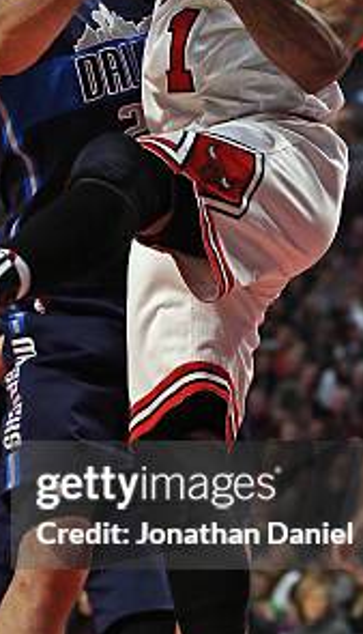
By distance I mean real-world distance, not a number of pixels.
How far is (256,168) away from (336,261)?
13855mm

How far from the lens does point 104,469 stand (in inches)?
169

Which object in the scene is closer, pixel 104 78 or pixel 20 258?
pixel 20 258

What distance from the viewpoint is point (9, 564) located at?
453 centimetres

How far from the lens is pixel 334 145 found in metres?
4.14

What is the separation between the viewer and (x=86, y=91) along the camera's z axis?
179 inches

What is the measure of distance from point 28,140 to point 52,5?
55cm

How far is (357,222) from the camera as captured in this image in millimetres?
18465

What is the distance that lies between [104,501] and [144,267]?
1.65 ft

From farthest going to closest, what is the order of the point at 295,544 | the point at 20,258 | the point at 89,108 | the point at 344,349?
the point at 344,349 → the point at 295,544 → the point at 89,108 → the point at 20,258

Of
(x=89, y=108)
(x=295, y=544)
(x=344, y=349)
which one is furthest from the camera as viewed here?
(x=344, y=349)

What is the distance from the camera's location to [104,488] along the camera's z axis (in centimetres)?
427

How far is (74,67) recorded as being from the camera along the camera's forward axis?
4565 mm

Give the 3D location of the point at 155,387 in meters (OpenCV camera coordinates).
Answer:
(-0.05, 0.14, 4.01)

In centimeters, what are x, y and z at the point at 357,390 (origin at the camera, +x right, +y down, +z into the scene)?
(125, 52, 1459)

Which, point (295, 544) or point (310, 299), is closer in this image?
point (295, 544)

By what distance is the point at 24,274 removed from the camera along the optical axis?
378 centimetres

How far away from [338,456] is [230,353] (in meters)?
6.26

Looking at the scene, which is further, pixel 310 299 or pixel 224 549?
pixel 310 299

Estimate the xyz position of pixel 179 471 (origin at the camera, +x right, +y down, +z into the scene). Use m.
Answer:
(0.00, 0.30, 3.99)

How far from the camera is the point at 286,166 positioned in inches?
158

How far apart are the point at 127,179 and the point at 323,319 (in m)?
12.5

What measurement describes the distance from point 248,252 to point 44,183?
699 millimetres
